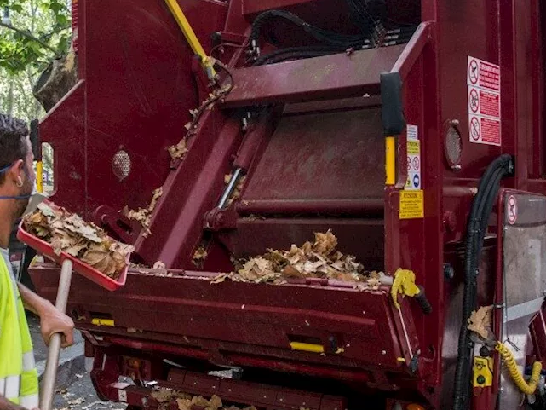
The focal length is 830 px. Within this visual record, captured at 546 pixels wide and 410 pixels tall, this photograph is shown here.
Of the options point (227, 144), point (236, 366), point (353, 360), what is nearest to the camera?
point (353, 360)

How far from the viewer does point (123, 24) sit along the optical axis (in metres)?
3.99

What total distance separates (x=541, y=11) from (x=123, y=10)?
1.96 metres

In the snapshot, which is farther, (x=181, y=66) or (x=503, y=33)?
(x=181, y=66)

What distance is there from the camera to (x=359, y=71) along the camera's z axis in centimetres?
366

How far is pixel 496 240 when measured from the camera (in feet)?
11.1

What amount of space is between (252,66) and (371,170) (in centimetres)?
92

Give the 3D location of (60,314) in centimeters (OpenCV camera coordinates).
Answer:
(-56, 29, 214)

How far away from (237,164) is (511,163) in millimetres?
1322

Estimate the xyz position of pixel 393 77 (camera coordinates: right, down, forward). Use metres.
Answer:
(0.40, -0.43, 2.82)

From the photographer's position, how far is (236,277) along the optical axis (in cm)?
315

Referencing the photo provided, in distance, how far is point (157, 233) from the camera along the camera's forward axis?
391cm

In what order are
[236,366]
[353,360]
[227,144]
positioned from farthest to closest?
[227,144] → [236,366] → [353,360]

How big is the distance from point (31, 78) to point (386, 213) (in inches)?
758

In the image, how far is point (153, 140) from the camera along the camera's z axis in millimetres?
4161

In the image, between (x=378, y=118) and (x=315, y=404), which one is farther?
(x=378, y=118)

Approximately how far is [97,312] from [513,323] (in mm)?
1736

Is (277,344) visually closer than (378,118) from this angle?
Yes

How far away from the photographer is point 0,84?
28793mm

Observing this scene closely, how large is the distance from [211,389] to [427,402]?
1.00 m

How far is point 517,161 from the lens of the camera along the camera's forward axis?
3.62m

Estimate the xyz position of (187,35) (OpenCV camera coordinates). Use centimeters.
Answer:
(-44, -88, 425)

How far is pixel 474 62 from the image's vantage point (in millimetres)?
3386
